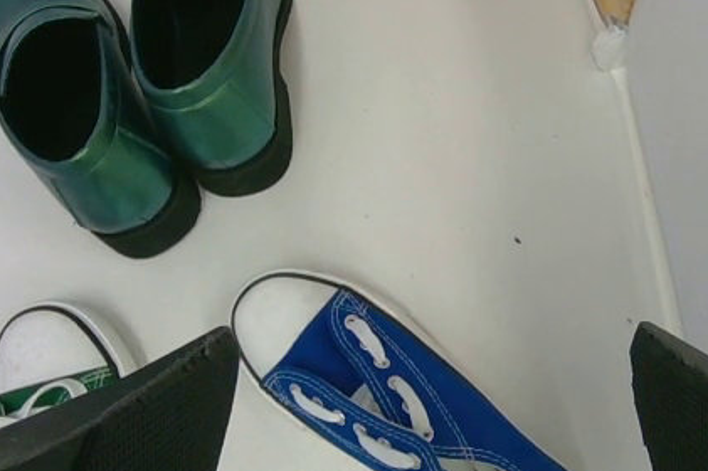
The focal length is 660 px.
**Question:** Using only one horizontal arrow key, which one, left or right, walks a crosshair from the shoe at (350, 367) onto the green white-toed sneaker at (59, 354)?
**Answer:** Left

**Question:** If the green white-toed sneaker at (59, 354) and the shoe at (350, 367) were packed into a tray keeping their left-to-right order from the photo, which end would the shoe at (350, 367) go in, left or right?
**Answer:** Right

